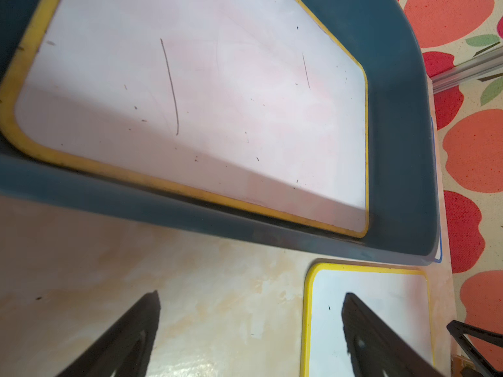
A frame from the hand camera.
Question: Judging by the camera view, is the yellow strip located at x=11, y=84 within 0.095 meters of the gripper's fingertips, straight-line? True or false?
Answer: False.

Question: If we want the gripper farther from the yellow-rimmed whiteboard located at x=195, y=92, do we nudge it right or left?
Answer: Right.

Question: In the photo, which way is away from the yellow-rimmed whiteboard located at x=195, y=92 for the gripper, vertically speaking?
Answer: Down.

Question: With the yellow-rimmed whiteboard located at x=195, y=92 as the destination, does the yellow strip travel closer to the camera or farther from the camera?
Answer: Farther.

